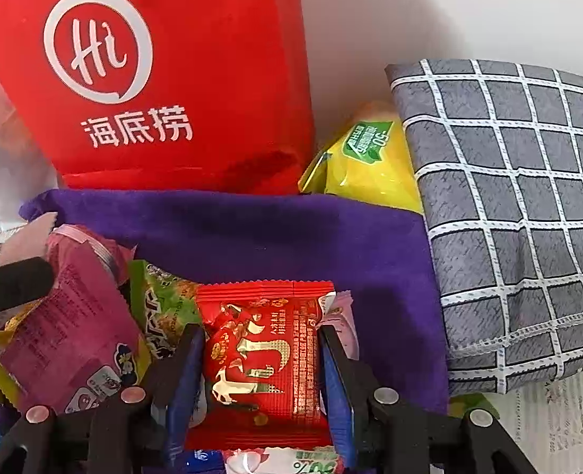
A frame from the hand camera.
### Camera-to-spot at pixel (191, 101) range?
From the viewpoint of this photo, the spot at pixel (191, 101) is 17.8 centimetres away.

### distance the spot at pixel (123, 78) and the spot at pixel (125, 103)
The distance of the spot at pixel (123, 78) from the spot at pixel (125, 103) is about 1.9 centimetres.

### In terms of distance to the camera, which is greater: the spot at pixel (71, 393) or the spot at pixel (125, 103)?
Of the spot at pixel (71, 393) and the spot at pixel (125, 103), the one sitting further away is the spot at pixel (125, 103).

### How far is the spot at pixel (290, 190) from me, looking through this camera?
The z-distance from the camera to the spot at pixel (290, 190) is 22.9 centimetres.

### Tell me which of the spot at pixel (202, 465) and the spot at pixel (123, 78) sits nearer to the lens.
Between the spot at pixel (202, 465) and the spot at pixel (123, 78), the one more in the foreground is the spot at pixel (202, 465).

